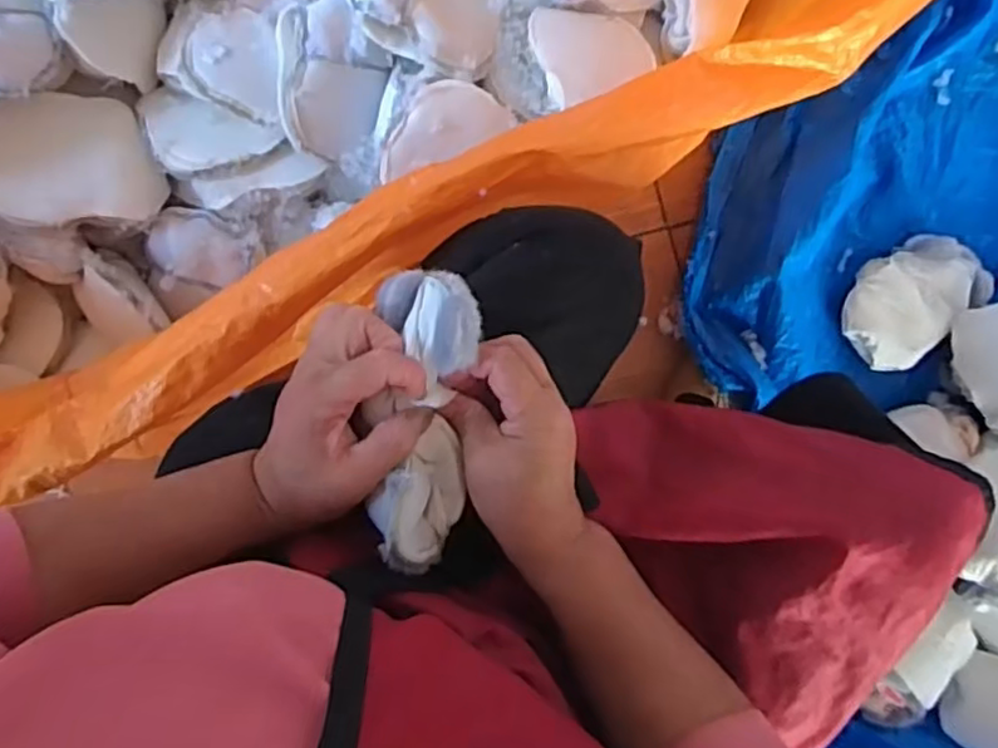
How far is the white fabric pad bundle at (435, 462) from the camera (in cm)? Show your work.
Edges: (433, 271), (404, 574)
Actual span ~ 17.3 cm
Apparent span = sqrt((433 - 404)**2 + (574 - 271)**2) = 304 px
Focal length ~ 770 px
Distance from the camera = focal length * actual span / apparent span = 770 * 17.3 / 304 = 43.8 cm
